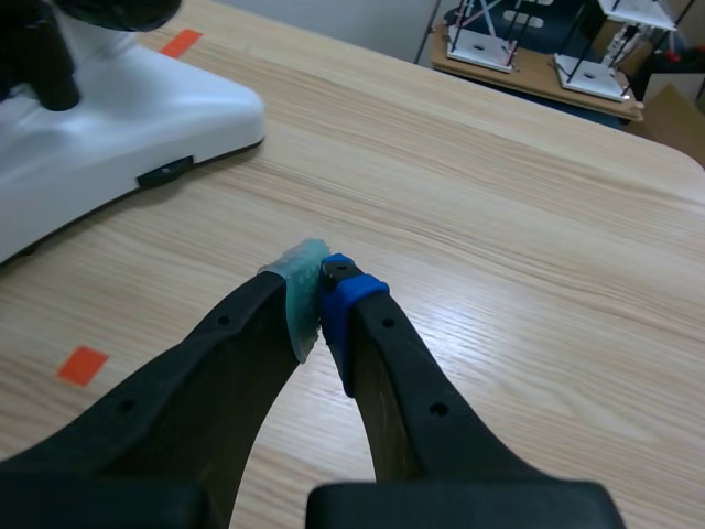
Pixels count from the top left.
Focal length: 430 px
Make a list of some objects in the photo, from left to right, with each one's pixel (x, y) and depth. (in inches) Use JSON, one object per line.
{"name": "orange tape piece", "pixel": [84, 363], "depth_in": 9.5}
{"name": "white microscope", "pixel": [91, 117], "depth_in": 10.4}
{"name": "orange tape piece", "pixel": [186, 39], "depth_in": 17.0}
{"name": "white metal frame", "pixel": [470, 47], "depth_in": 41.0}
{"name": "brown wooden board", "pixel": [537, 74], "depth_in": 41.1}
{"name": "white metal frame", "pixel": [599, 79], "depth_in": 40.5}

